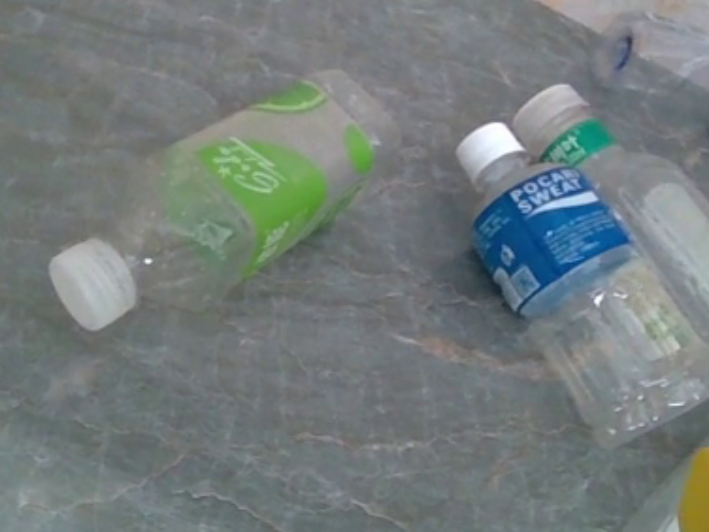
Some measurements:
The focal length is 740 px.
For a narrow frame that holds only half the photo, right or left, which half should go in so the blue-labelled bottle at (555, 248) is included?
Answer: Right.
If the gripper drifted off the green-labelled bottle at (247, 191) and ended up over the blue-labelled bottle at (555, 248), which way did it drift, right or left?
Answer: Right.
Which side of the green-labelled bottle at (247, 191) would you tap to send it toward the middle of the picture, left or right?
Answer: Left.
